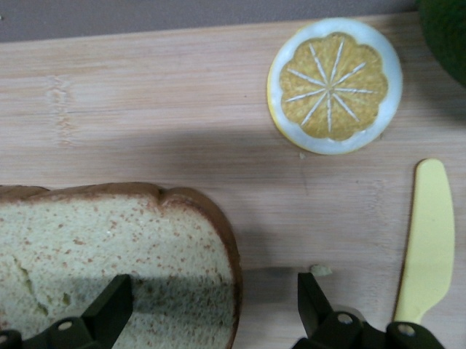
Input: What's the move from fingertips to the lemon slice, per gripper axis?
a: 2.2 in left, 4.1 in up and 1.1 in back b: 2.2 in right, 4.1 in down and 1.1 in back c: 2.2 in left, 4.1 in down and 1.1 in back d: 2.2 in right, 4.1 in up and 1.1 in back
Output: d
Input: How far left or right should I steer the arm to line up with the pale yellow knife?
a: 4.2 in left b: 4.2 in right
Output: b
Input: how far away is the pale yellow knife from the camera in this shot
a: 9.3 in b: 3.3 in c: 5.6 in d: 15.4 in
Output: c
